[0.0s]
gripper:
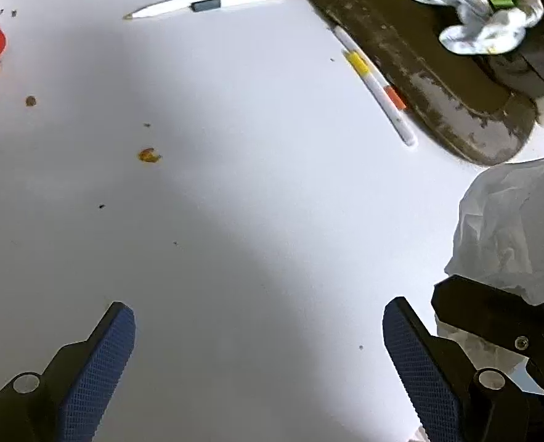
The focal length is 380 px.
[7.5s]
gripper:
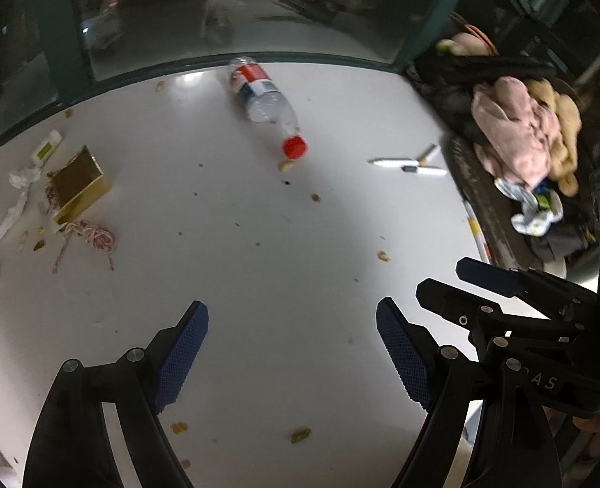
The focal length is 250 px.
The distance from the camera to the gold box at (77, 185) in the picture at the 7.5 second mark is 21.6 centimeters.
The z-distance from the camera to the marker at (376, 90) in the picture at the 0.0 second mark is 38.3 centimeters.
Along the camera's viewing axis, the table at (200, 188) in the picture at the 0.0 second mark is 29.1 centimeters out.
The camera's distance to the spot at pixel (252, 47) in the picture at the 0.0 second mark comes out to 35.5 centimeters.
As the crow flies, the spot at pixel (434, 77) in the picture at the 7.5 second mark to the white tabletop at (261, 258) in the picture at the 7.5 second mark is 65.3 centimeters.
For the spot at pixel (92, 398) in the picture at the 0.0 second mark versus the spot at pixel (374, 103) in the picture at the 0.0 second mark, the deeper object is the spot at pixel (374, 103) in the picture at the 0.0 second mark.
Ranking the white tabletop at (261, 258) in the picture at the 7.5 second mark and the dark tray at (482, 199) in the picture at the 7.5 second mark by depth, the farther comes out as the dark tray.
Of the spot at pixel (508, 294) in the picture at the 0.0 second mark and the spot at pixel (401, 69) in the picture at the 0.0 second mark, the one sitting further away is the spot at pixel (401, 69) in the picture at the 0.0 second mark.
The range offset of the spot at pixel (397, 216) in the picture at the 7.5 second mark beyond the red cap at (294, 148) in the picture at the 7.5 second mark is 5.4 centimeters.
